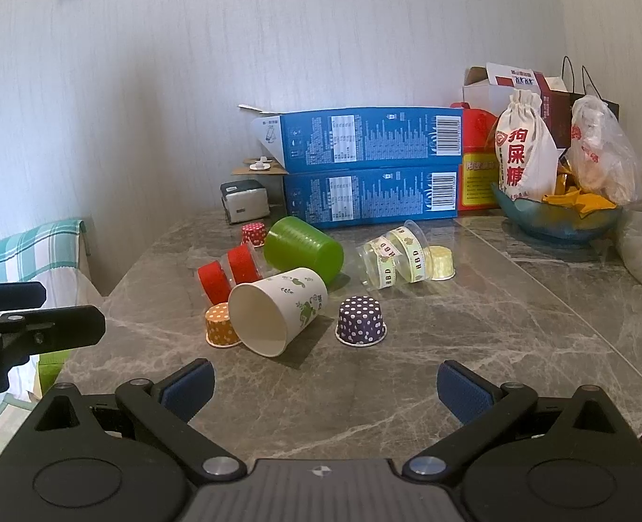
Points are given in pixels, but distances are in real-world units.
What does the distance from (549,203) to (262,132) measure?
1.497 ft

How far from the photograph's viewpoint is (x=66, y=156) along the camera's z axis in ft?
2.430

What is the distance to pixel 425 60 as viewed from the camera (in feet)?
2.458

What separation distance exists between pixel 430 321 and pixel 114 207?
0.836 m

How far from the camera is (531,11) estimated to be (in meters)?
0.682

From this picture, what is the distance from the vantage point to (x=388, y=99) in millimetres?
786

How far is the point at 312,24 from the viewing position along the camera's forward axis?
27.39 inches

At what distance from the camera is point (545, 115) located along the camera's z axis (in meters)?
0.696

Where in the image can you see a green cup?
(305,249)

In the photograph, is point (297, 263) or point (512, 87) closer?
point (297, 263)

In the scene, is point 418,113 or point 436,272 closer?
point 436,272

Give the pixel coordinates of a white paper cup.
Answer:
(279, 308)

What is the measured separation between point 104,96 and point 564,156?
104.5cm

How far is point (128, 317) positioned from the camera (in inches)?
15.88

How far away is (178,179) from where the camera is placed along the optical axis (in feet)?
2.654

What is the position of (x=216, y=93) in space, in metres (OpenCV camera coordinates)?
(-0.246, -0.397, 0.740)

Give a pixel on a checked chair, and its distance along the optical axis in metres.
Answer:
(34,251), 0.716 metres

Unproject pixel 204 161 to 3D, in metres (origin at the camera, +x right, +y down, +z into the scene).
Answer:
(-0.283, -0.243, 0.801)

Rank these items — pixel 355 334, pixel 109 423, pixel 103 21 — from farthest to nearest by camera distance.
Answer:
pixel 103 21
pixel 355 334
pixel 109 423

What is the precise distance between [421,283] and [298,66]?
0.608 m
